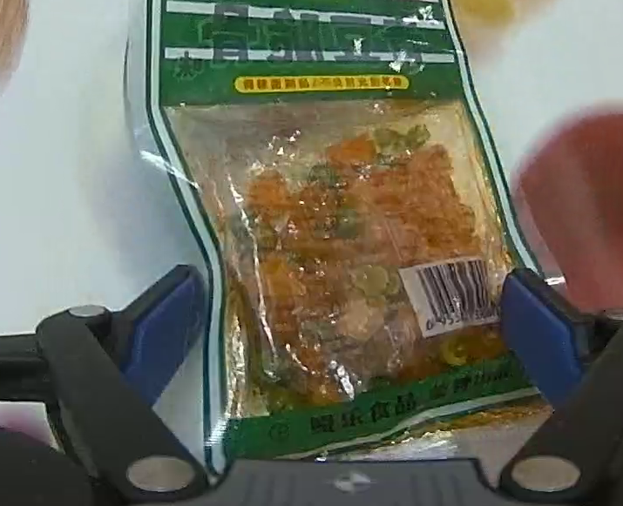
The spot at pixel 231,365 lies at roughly 5.7 in from the camera.
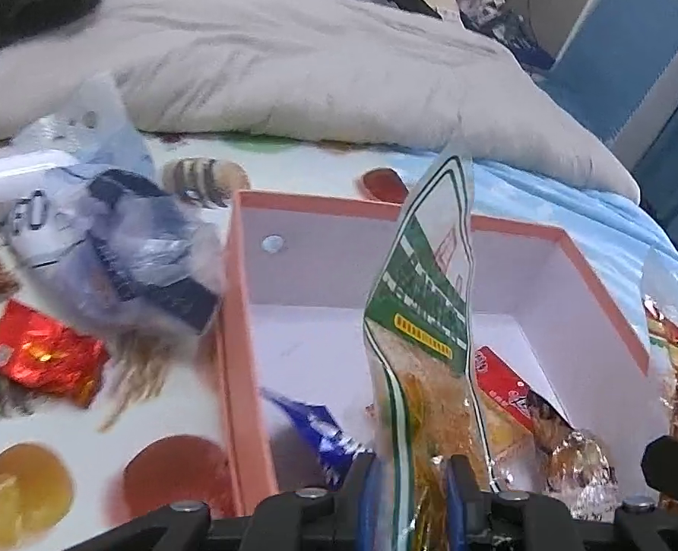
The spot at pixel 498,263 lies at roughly 20.2 in from the camera.
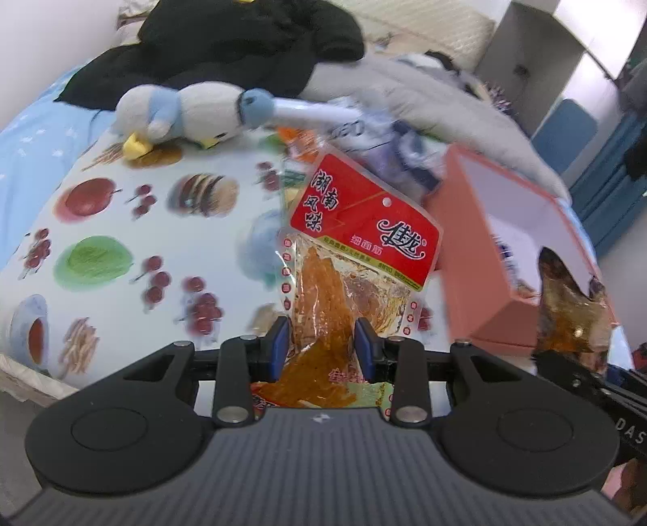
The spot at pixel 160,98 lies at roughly 14.5 in from the camera.
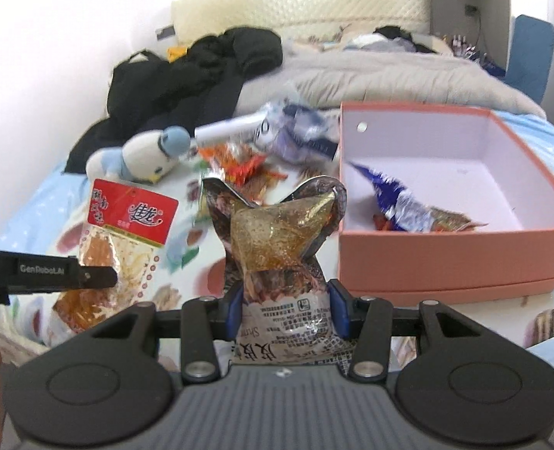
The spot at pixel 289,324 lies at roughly 4.4 in from the camera.
